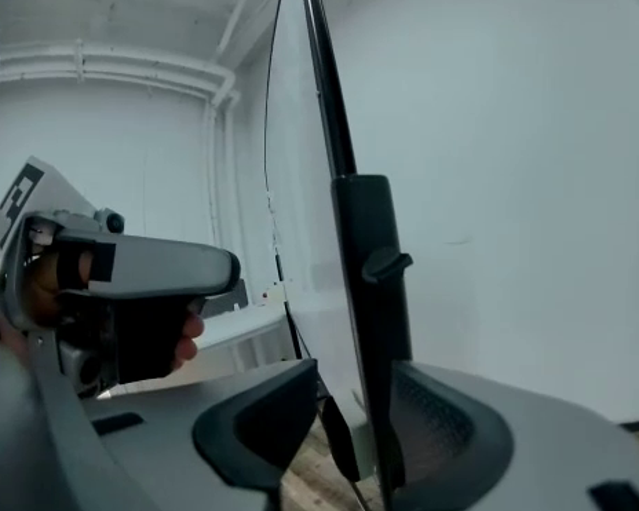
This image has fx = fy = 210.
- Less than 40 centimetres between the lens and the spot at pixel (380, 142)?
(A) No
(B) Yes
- (A)
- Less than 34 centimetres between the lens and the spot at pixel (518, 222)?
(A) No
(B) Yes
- (A)
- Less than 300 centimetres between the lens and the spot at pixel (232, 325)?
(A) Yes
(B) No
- (A)
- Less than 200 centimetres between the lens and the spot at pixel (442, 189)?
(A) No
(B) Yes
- (B)
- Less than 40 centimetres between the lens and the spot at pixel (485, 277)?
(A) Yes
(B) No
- (B)
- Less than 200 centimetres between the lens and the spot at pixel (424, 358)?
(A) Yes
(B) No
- (A)
